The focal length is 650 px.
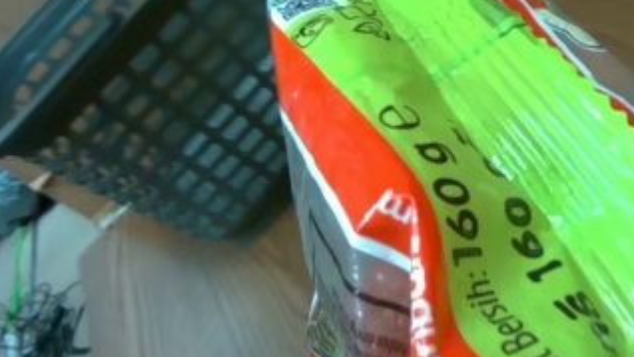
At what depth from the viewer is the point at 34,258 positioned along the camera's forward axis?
114.36 inches

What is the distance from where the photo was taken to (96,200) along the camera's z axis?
978mm

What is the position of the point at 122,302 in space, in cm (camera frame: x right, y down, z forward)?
(-23.6, 15.1, 86.7)

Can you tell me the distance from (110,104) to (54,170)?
75mm

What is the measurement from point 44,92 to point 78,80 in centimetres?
2.6

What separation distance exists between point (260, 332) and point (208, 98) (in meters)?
0.231

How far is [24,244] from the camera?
304.5cm

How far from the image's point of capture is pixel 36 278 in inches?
109.49

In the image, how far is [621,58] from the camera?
531 mm

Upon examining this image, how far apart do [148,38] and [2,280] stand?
8.911ft

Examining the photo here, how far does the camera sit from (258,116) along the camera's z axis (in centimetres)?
66.3

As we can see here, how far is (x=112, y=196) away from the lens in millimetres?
642

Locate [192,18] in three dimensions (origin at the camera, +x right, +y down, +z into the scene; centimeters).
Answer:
(-10.7, -14.1, 58.4)

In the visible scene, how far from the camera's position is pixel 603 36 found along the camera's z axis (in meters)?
0.559

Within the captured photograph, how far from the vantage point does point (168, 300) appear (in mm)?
799

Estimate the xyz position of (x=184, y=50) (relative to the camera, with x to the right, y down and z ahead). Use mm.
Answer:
(-115, -115, 595)
